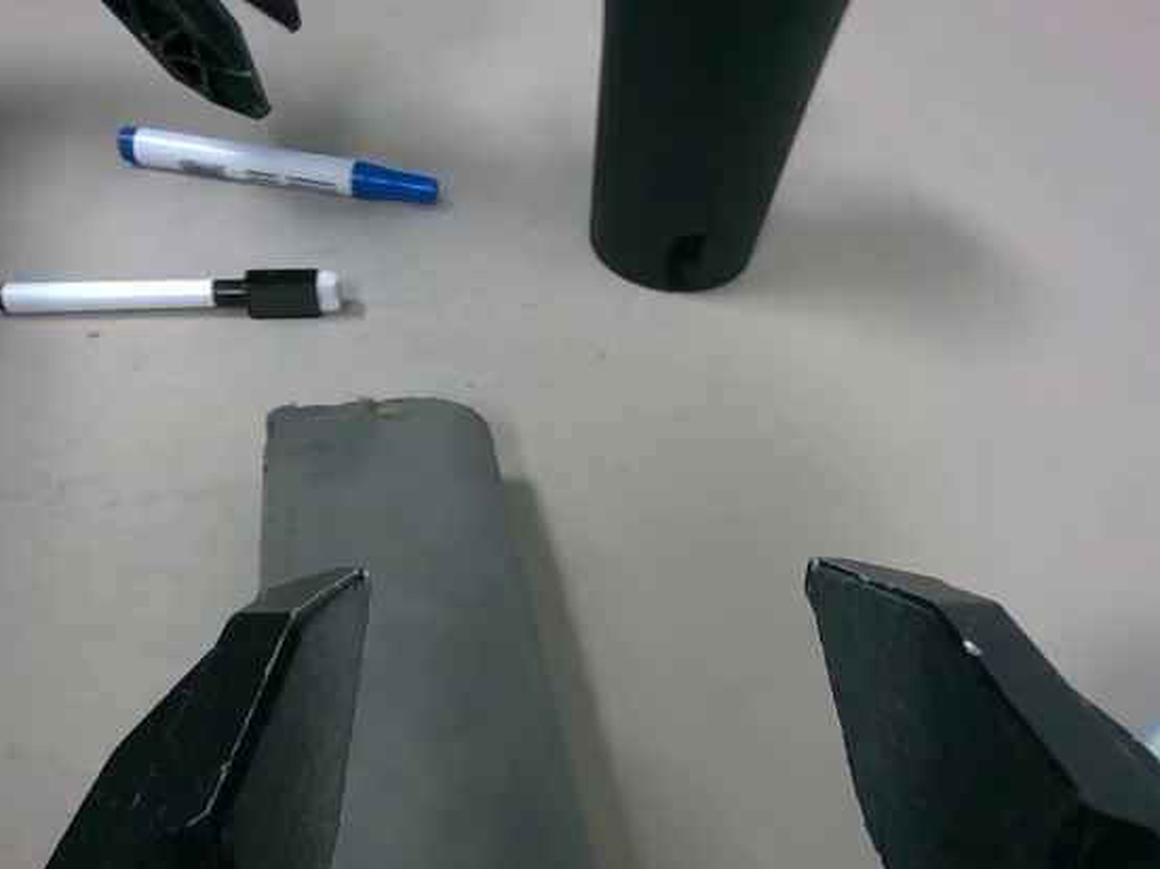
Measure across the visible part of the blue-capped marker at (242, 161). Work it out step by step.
Real span ~ 11.0 cm
Edges: (119, 143), (436, 191)
Apparent span = sqrt((436 - 119)**2 + (191 - 143)**2) = 321 px
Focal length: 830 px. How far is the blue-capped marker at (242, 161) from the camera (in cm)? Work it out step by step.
Depth = focal length * real span / apparent span = 830 * 11.0 / 321 = 28.4 cm
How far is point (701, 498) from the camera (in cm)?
20.4
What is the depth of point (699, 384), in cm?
23.0
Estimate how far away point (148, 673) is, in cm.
16.9
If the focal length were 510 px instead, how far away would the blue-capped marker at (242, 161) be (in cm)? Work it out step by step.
Depth = focal length * real span / apparent span = 510 * 11.0 / 321 = 17.5 cm
